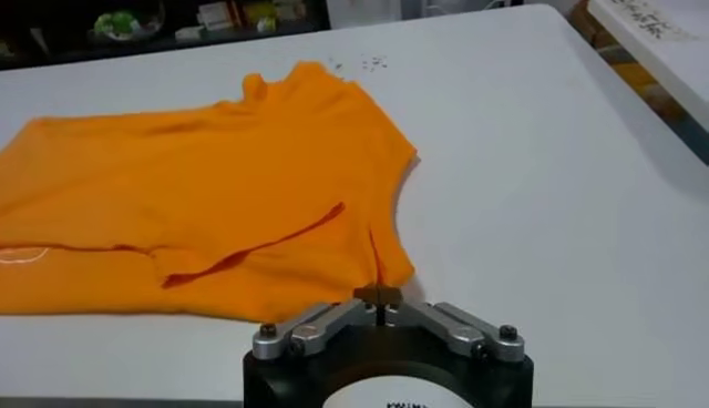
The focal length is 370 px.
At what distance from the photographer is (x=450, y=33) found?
55.2 centimetres

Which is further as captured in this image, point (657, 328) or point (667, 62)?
point (667, 62)

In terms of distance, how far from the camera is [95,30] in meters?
1.720

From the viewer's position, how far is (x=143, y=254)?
317 mm

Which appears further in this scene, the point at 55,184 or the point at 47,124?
the point at 47,124

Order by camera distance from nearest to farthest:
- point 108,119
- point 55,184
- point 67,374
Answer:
point 67,374 → point 55,184 → point 108,119

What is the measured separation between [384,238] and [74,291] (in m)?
0.259

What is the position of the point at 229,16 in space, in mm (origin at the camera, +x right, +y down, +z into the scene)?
(-627, -942, 1775)

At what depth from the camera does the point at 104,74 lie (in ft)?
2.086

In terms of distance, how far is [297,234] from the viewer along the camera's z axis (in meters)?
0.303

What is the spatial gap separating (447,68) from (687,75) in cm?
24.6

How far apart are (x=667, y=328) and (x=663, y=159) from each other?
166 millimetres

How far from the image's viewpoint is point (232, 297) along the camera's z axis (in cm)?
26.9

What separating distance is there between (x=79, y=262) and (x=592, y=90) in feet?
1.771

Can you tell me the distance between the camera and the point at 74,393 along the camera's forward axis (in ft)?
0.784

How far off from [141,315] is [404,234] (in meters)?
0.214

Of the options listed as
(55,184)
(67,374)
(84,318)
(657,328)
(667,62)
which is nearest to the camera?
(657,328)

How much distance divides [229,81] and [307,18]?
4.566 ft

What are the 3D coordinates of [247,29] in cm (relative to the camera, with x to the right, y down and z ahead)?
(-52.2, -84.8, 171.9)

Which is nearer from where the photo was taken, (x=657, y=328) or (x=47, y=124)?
(x=657, y=328)

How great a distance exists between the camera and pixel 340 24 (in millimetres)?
1532

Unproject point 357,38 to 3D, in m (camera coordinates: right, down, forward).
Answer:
(-0.001, -0.275, 0.588)

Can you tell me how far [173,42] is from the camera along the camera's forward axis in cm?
173.9
